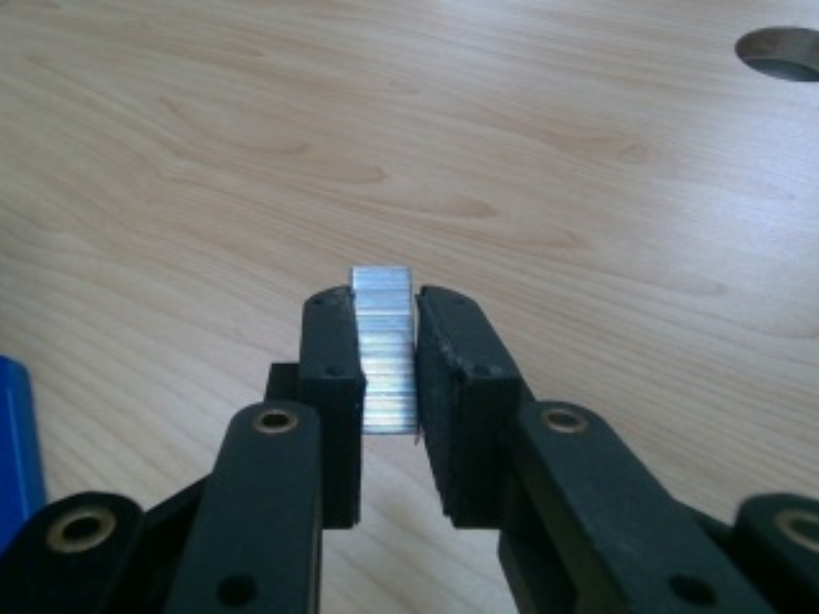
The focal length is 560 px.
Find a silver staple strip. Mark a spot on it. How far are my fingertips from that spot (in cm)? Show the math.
Where the fingertips would meet: at (385, 338), depth ~ 11.2 cm
Silver staple strip: at (377, 285), depth ~ 9.9 cm
Ahead = object depth - fingertip depth = 9.9 - 11.2 = -1.3 cm
Right of the fingertips ~ -0.2 cm
Down from the fingertips ~ -1.0 cm
Total distance = sqrt(ahead**2 + right**2 + down**2) = sqrt((-1.3)**2 + (-0.2)**2 + (-1.0)**2) = 1.7 cm
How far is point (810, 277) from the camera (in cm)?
18.7
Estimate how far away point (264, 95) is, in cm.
29.0
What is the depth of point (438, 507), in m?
0.156
